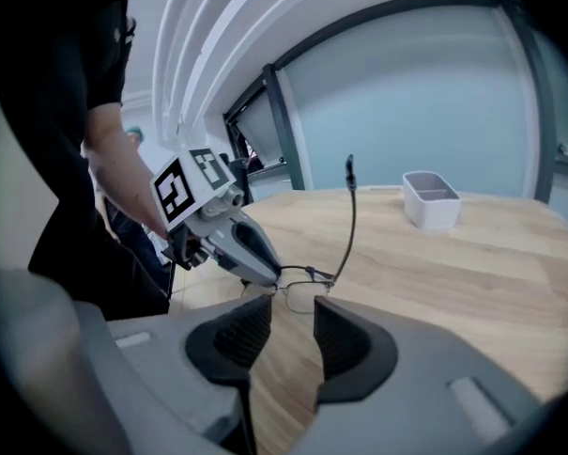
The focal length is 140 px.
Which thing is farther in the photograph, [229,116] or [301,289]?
[229,116]

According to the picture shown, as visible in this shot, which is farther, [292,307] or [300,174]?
[300,174]

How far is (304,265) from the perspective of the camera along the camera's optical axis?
0.23 metres

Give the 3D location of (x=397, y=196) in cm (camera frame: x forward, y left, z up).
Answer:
(37.4, -36.5, 9.8)

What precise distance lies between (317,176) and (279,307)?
1.17m

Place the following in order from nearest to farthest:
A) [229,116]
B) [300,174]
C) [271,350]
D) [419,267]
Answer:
[271,350] < [419,267] < [300,174] < [229,116]

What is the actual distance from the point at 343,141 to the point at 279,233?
893 millimetres

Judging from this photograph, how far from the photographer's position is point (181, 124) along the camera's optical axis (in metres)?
1.71

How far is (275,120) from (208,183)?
1230 mm

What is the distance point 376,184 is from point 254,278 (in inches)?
39.68

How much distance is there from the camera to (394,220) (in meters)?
0.27

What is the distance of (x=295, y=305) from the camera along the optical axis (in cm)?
16.9

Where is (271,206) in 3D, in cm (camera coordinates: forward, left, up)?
(67.3, 5.9, 10.1)

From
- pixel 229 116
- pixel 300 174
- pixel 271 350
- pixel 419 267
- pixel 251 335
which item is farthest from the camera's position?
pixel 229 116

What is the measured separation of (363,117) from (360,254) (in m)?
0.94

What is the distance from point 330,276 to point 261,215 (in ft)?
1.43

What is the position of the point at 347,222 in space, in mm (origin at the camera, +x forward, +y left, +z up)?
(324, -155, 12)

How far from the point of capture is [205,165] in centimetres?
14.3

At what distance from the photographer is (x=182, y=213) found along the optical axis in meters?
0.13

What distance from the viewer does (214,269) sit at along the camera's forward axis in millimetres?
300

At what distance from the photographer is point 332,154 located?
96.4cm

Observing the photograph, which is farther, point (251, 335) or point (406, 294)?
point (406, 294)

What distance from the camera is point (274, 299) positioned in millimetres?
186
